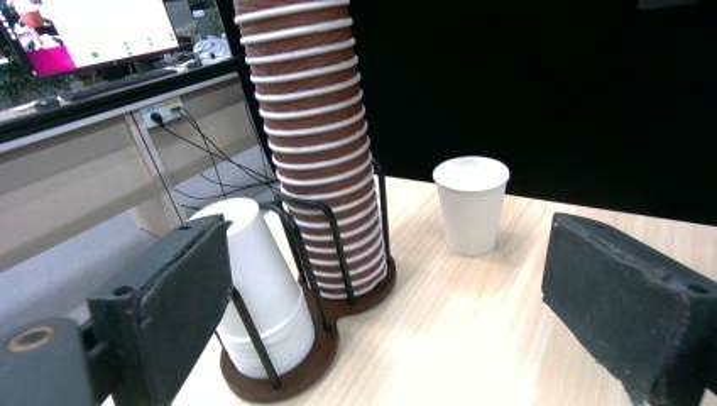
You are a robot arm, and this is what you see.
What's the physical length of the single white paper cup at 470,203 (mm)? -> Taking its longest dimension, the single white paper cup at 470,203 measures about 107 mm.
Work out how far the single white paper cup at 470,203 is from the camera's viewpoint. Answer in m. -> From the lens, the single white paper cup at 470,203 is about 0.359 m away.
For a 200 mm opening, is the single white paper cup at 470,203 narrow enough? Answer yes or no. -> yes
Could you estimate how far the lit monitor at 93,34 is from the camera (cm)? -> From the viewpoint of this photo, the lit monitor at 93,34 is 152.1 cm away.
